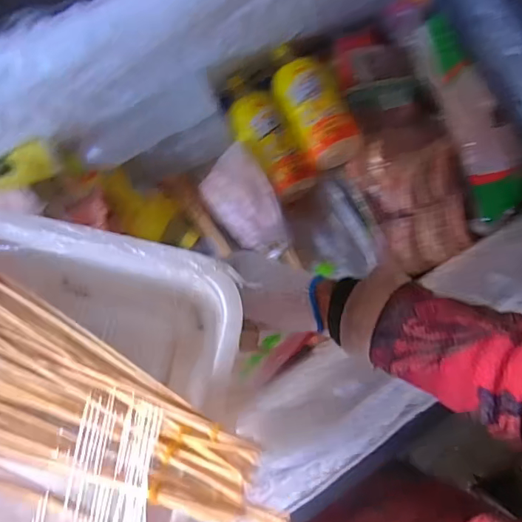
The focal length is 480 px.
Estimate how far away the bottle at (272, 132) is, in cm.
79.1
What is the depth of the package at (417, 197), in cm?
81.3
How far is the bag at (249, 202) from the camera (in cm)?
75.3
